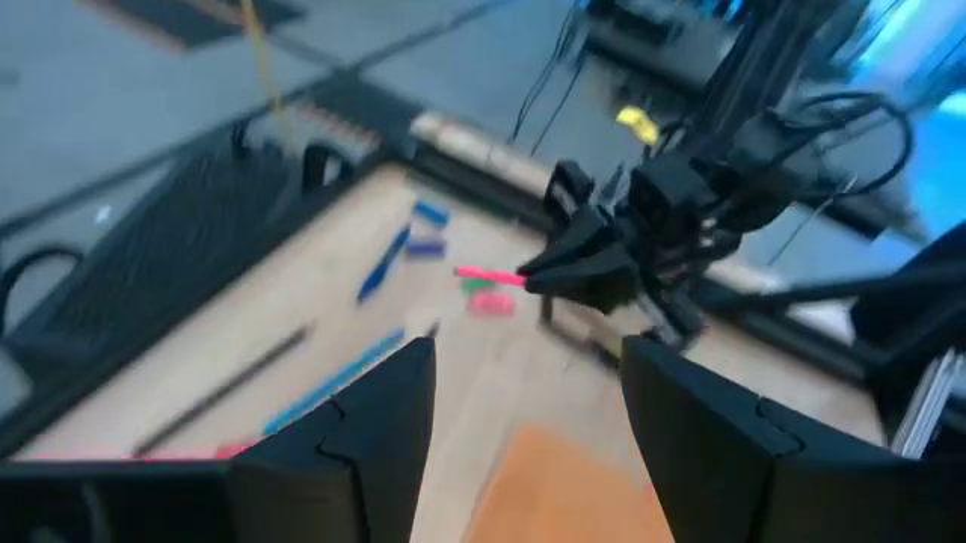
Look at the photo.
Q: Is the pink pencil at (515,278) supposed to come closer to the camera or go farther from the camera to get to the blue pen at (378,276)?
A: farther
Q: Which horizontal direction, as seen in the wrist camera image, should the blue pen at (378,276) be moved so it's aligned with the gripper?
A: right
